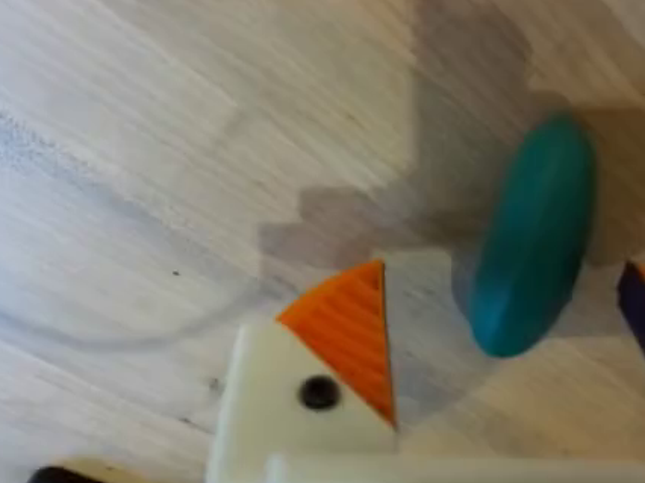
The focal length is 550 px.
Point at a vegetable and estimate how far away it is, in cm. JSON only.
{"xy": [536, 232], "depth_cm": 16.9}
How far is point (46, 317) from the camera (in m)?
0.212
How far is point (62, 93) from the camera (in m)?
0.167
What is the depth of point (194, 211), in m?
0.191
